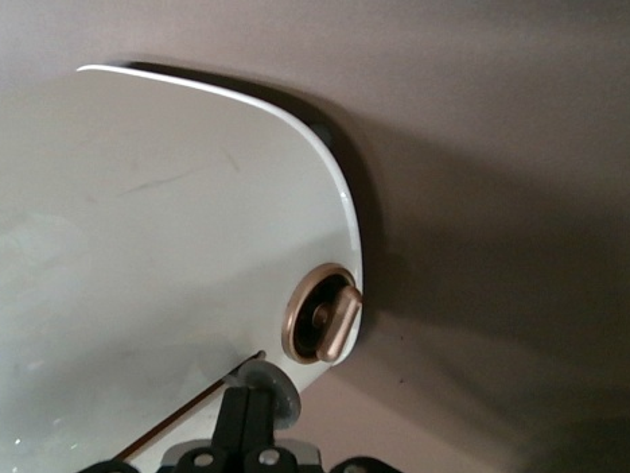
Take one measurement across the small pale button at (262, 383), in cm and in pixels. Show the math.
True size ≈ 2.3 cm
Opposite edges: (243, 364), (297, 418)
Size in the image = √((297 − 243)² + (418 − 364)²) = 76 px
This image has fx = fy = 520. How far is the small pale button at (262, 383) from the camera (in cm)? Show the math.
Depth = focal length × true size / size in the image = 520 × 2.3 / 76 = 15.7 cm
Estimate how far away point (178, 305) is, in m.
0.15
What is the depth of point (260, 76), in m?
0.23
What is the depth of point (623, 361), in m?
0.16
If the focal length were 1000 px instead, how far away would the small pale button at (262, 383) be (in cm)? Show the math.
Depth = focal length × true size / size in the image = 1000 × 2.3 / 76 = 30.3 cm
